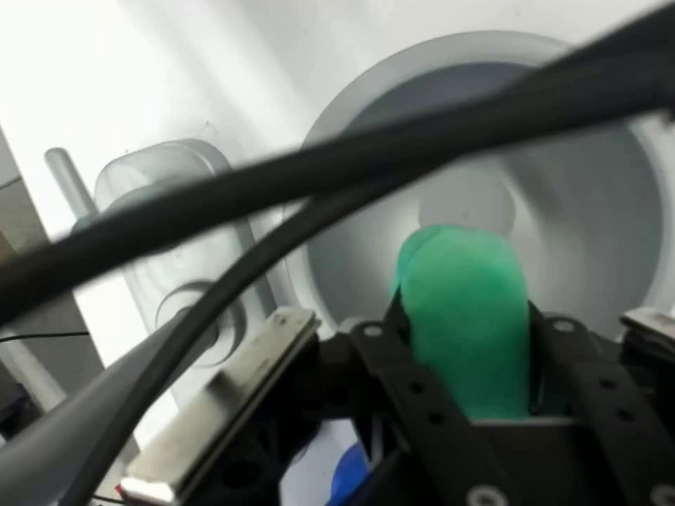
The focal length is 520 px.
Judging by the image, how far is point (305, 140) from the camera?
0.208 metres

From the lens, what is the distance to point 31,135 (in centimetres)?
23.3

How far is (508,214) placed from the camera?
0.695 feet

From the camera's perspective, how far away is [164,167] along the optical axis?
0.677 feet

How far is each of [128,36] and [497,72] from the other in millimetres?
147

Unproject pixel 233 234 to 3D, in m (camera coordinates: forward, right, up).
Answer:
(0.209, -0.041, 0.007)

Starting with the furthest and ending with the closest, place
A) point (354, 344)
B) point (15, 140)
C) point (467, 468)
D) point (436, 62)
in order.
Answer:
point (15, 140), point (436, 62), point (354, 344), point (467, 468)

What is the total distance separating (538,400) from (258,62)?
161 millimetres

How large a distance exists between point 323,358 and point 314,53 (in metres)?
0.134

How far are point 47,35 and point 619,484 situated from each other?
0.249 m

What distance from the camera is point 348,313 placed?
22.8cm

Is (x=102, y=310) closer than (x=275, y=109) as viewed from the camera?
No

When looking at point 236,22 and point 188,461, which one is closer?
point 188,461

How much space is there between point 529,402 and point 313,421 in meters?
0.060

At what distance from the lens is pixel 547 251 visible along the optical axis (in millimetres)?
213

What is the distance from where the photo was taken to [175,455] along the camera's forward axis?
0.085m

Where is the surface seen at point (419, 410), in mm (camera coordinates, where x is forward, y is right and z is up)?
(92, 15, -28)

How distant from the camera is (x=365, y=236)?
22.9 centimetres

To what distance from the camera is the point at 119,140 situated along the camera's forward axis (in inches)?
8.83

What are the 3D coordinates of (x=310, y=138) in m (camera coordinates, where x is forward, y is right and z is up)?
(0.207, -0.011, 0.046)

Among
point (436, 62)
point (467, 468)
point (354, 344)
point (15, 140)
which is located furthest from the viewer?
point (15, 140)

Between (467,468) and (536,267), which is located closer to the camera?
(467,468)
